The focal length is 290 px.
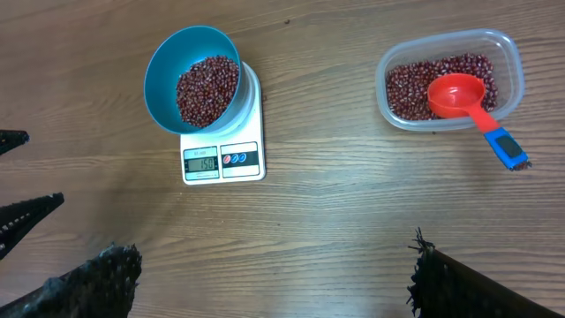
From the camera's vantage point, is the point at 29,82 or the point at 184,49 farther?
the point at 29,82

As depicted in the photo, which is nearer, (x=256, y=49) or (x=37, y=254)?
(x=256, y=49)

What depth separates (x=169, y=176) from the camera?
53.4cm

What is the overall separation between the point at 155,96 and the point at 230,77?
12.5cm

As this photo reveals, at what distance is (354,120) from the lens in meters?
0.45

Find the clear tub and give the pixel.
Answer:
[511,61]

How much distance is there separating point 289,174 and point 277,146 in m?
0.05

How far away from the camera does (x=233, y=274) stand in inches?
18.66

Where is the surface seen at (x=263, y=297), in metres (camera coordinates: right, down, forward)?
(-0.026, 0.222, 0.454)

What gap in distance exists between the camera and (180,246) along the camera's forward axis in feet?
1.67

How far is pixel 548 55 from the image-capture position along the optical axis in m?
0.38

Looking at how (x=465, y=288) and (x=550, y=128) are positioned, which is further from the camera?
(x=550, y=128)

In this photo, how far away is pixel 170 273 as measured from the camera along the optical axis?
1.668 feet

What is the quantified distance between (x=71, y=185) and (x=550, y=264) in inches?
32.47

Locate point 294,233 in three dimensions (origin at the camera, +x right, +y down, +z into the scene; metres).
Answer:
(0.023, 0.120, 0.453)

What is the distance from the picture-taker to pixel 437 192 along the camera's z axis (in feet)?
1.31

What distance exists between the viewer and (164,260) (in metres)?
0.52

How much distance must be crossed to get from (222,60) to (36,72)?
0.54 meters
